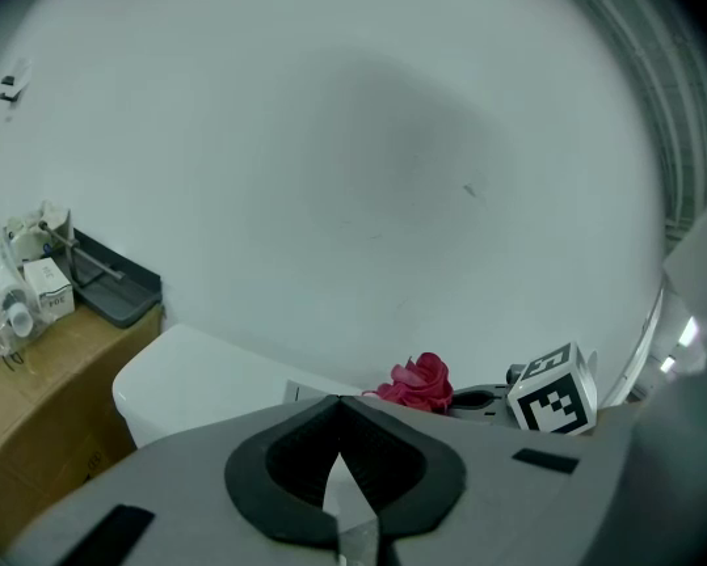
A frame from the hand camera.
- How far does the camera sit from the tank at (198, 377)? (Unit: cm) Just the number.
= 13.9
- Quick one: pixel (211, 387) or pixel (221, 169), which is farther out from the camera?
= pixel (221, 169)
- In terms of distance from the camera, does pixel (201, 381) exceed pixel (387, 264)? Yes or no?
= no
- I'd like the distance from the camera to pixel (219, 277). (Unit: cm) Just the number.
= 27.1
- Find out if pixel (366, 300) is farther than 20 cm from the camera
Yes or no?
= yes
